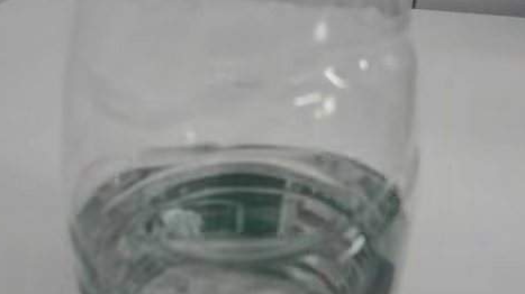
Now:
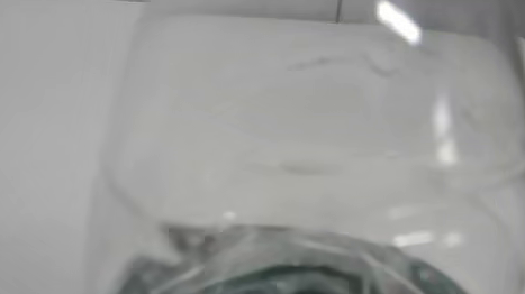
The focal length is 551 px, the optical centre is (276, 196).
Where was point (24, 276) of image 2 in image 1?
[35, 273]
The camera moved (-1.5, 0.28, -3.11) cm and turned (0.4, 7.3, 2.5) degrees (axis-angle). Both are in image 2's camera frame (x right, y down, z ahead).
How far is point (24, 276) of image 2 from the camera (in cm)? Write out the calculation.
Same point in image 1: (35, 273)
Lens distortion: small
With the camera's turn undone = (35, 273) rotated by (-0.4, -7.3, -2.5) degrees = (-50, 295)
Disparity in x = -50 − 24 = -74 px
Pixels from centre = -50 − 276 = -326 px
Depth = (focal length × move right − pixels from centre × move ahead) / disparity = (551 × (-1.5) − (-326) × (-3.11)) / (-74) = (-826.5 − 1013.86) / (-74) = -1840.36 / (-74) = 24.9 cm
